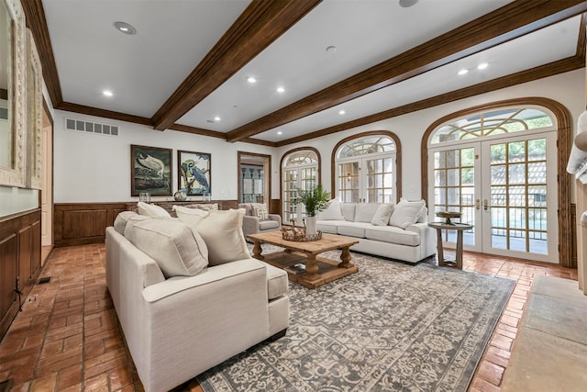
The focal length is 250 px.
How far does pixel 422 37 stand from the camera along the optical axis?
2.81 meters

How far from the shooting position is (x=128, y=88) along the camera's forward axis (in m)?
4.12

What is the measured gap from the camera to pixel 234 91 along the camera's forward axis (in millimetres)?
4219

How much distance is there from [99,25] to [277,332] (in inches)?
137

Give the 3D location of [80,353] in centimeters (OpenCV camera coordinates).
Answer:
(-140, 104, 162)

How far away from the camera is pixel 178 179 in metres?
6.10

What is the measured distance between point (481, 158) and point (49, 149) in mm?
7627

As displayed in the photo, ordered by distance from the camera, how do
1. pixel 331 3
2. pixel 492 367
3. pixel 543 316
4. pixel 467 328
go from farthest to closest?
pixel 331 3, pixel 467 328, pixel 492 367, pixel 543 316

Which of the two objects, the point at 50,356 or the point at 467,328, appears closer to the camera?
the point at 50,356

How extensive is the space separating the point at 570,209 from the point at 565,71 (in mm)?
1896

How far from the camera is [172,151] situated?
6020 mm

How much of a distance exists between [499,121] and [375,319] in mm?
4018

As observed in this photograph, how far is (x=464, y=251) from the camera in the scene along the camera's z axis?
443cm

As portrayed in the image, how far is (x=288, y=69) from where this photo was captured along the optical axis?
348 cm

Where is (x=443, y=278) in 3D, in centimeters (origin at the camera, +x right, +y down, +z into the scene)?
(181, 100, 298)

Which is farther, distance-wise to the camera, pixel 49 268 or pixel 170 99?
pixel 170 99

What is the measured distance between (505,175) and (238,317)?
4611mm

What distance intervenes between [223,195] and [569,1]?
264 inches

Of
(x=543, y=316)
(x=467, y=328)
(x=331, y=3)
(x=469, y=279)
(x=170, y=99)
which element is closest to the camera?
(x=543, y=316)

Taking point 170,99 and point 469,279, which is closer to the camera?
point 469,279

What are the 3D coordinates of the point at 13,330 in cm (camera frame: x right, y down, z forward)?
(-214, 102, 188)

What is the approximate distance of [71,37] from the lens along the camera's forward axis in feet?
9.11

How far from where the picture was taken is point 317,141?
7031 millimetres
